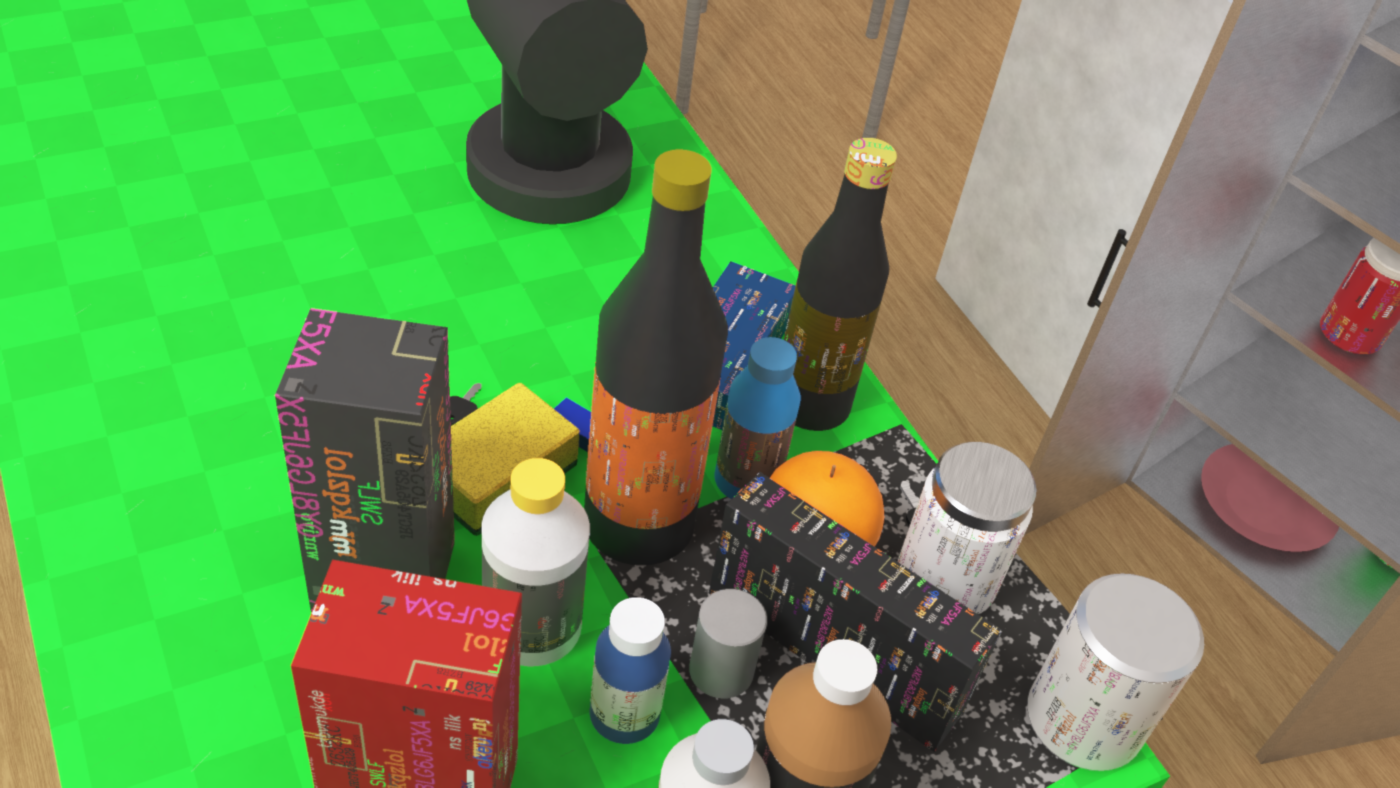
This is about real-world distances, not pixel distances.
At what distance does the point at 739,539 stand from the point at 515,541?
0.146 meters

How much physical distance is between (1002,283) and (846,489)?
1.528 meters

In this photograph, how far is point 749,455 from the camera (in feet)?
3.063

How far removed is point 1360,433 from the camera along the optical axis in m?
2.063

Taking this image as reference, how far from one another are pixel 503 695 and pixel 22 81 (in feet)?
2.686

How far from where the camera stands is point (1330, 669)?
174.7cm

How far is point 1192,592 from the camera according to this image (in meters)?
2.102

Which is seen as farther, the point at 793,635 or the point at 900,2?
the point at 900,2

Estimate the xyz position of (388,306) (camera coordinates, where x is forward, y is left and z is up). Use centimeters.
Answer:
(106.5, 23.7, 6.7)

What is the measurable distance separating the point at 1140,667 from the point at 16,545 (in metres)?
0.689

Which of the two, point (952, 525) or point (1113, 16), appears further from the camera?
point (1113, 16)

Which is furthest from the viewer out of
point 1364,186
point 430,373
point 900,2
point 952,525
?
point 900,2

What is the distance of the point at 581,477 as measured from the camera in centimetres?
97.1

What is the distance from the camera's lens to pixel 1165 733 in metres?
1.929

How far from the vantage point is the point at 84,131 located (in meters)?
1.167

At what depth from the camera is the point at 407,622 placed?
0.677 meters

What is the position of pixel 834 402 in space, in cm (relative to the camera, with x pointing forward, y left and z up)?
(100.5, -9.7, -0.6)
